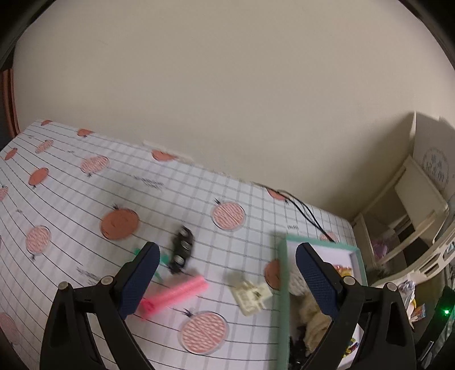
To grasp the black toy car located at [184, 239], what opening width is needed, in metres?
Around 0.025 metres.
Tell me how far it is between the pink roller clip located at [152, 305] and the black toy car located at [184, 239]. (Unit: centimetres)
Around 10.5 centimetres.
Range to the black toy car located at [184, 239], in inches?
Around 9.4 inches.
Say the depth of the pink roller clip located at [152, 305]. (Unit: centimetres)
Around 17.1 centimetres.
